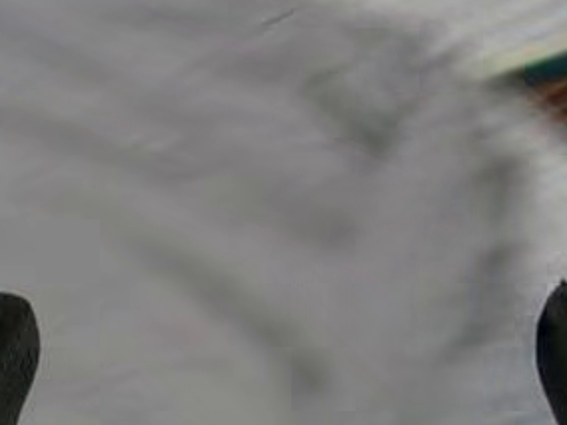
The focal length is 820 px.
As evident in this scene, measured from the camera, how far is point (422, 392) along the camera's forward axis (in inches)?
11.20

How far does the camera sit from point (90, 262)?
0.395 metres

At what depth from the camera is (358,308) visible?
1.049 feet

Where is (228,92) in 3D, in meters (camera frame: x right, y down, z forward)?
(-0.035, -0.074, 0.504)

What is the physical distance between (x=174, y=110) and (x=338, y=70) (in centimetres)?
10.1

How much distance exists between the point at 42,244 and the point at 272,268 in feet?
0.402

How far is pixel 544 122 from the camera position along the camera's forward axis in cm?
51.1

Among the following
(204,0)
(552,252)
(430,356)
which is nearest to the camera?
(430,356)

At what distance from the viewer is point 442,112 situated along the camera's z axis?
406 mm

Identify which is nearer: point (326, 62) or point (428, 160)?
point (428, 160)

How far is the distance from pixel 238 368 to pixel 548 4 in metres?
0.411

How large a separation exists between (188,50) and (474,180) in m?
0.240

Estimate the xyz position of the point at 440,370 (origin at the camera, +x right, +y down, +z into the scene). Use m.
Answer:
(0.056, 0.057, 0.290)

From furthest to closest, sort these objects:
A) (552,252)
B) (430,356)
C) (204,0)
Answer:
(204,0)
(552,252)
(430,356)

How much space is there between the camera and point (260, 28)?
524mm

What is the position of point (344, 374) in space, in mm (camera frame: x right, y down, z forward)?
(23, 61, 305)

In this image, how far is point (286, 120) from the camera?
0.481 metres

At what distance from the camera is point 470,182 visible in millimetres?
367

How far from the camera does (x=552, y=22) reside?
59.8 cm

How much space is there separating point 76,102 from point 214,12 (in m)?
0.121

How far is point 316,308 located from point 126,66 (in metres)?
0.254

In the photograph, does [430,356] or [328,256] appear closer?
[430,356]

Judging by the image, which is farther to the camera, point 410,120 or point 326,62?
point 326,62
